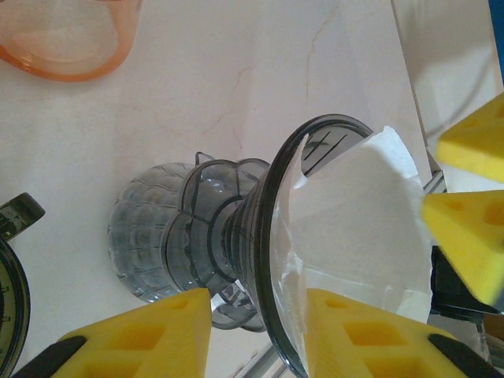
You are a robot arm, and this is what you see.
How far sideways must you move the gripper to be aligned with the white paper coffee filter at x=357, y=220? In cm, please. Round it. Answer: Right by 5 centimetres
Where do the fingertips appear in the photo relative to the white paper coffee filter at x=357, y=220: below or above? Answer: Below
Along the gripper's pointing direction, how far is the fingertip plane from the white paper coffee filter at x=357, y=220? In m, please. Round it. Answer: ~0.06 metres
